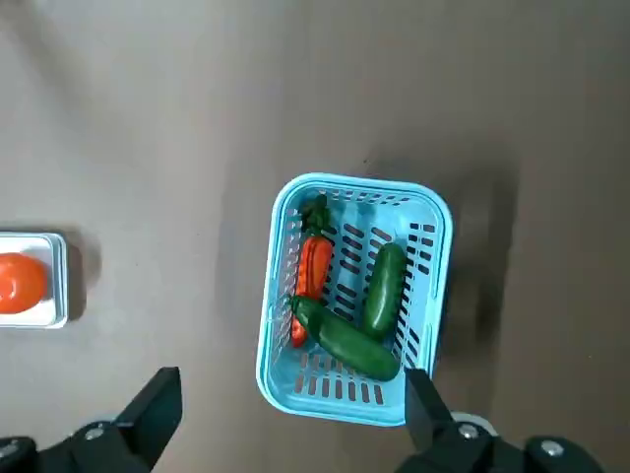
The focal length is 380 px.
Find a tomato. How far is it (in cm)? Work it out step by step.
Pixel: (21, 281)
Edges: (24, 254), (24, 310)
Size in the image = 310 − 254 = 56 px
Real size ≈ 7.8 cm
Distance = focal length × real size / size in the image = 380 × 7.8 / 56 = 52.9 cm
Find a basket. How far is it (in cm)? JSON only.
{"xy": [359, 185], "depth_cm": 41.6}
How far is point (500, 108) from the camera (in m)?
0.551
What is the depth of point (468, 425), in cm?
9.8
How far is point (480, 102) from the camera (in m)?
0.552
